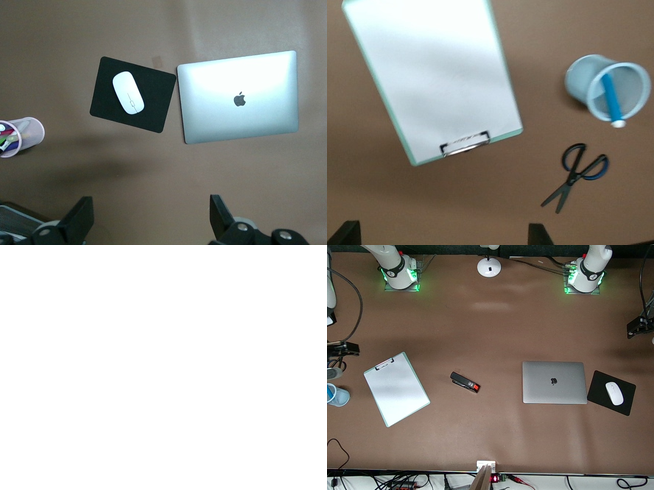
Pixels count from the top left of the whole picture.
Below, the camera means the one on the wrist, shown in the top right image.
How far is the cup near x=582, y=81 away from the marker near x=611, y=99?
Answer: 2.0 inches
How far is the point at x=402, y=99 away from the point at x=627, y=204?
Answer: 20.3 inches
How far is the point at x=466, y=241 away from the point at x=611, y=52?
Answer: 18.6 inches
